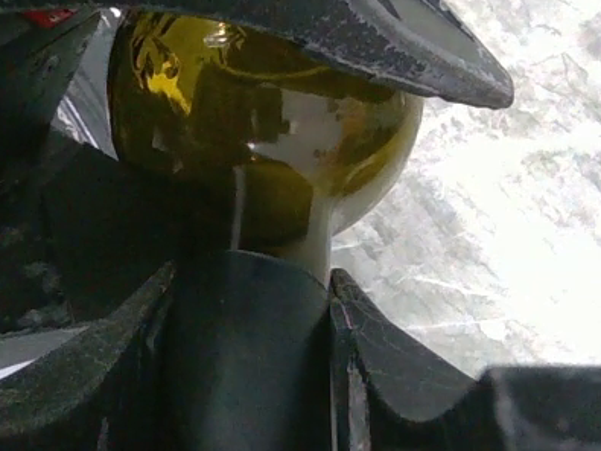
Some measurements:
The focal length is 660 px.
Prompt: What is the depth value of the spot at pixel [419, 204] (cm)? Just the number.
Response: 30.7

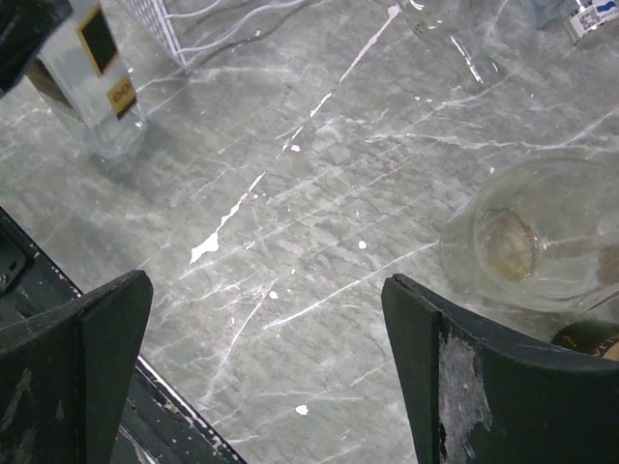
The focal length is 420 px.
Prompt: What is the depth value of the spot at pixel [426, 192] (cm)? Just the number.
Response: 38.7

